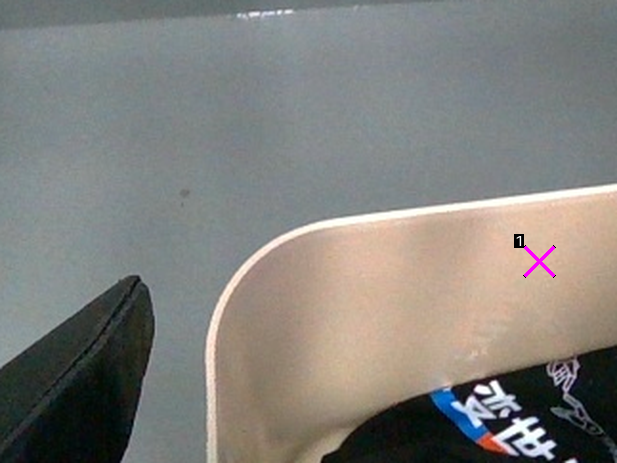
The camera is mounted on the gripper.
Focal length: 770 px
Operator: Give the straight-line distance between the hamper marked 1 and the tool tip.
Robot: 232 millimeters.
